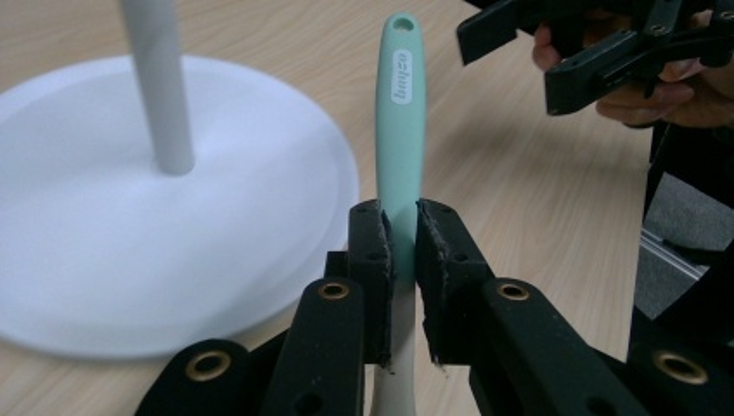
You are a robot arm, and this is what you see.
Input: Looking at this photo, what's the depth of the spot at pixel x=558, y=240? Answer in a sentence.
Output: The spot at pixel x=558, y=240 sits 0.261 metres from the camera.
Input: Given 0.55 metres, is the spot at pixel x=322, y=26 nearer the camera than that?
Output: yes
